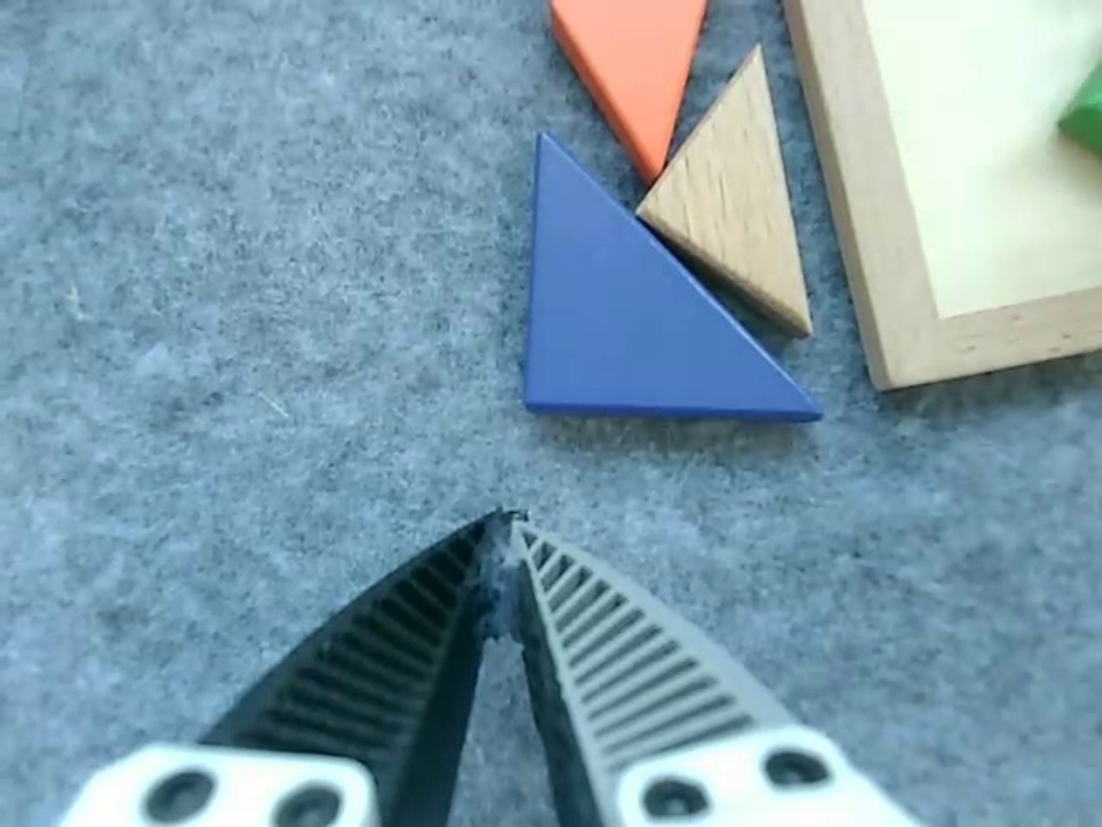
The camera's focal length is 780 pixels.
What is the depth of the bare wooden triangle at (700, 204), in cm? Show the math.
Real size ≈ 2.3 cm
Edge pixels: (642, 215), (787, 189)
Size in pixels = √((787 − 642)² + (215 − 189)²) = 147 px
Distance from the camera = focal length × real size ÷ size in pixels = 780 × 2.3 ÷ 147 = 12.2 cm
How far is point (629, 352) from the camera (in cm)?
12.0
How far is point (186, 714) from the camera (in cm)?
13.5
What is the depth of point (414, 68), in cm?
13.5
